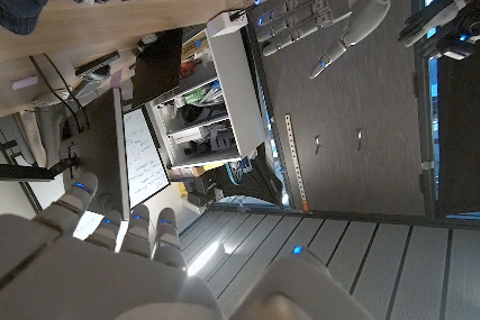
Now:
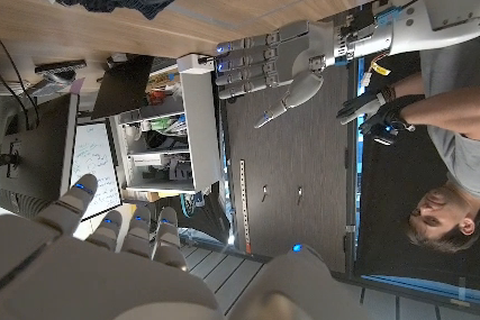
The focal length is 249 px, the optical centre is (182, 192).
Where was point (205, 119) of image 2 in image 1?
[241, 80]
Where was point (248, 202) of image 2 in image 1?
[300, 158]
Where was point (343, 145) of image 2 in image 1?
[410, 70]
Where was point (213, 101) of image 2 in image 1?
[246, 58]
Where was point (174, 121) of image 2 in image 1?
[209, 90]
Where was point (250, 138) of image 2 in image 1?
[293, 89]
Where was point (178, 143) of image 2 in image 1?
[215, 111]
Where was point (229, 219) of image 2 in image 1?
[281, 179]
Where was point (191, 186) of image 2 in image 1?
[236, 153]
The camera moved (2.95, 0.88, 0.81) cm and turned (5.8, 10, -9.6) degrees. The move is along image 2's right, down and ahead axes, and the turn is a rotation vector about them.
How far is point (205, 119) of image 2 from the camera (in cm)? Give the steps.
In image 1: (241, 80)
Lens distortion: small, but non-square pixels can throw off triangulation
Depth ≈ 215.1 cm
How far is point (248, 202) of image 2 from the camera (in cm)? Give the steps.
In image 1: (300, 158)
Lens distortion: small
Without the rotation = (300, 158) rotated by (-5.8, -10, 9.6) degrees = (252, 200)
Parallax in x = 252 - 248 = 4 px, too small to triangulate
Depth ≈ 234.6 cm
